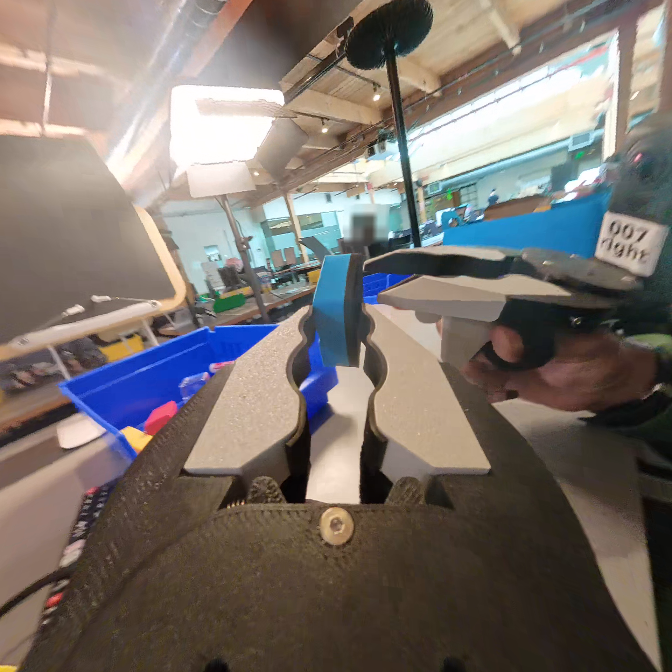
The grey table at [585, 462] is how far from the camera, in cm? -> The depth is 20.1 cm.
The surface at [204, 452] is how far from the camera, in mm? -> About 67 mm from the camera.
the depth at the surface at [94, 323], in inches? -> 19.8 in or so.
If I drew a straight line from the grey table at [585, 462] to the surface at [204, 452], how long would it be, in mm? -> My estimate is 256 mm.
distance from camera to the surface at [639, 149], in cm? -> The surface at [639, 149] sits about 15.1 cm away.
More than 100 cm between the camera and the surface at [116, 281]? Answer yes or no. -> no
